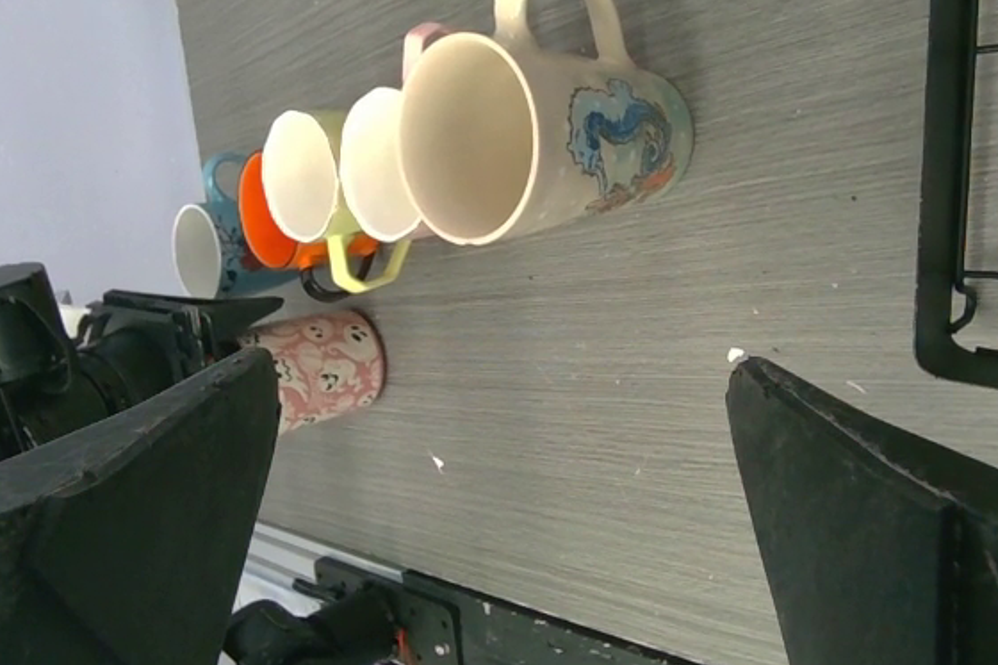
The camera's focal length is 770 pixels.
Suppose a depth-based mist overlay is applied to the picture. Which of the cream mug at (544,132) or the yellow-green handle would be hidden more by the mist?
the yellow-green handle

A robot computes the horizontal offset from the yellow-green handle to the cream mug in image pixels, with x increasing rightward. Is that offset positive or negative?
positive

Panning a tight window horizontally from the yellow-green handle toward the cream mug: is that a pan to the right or left?
right

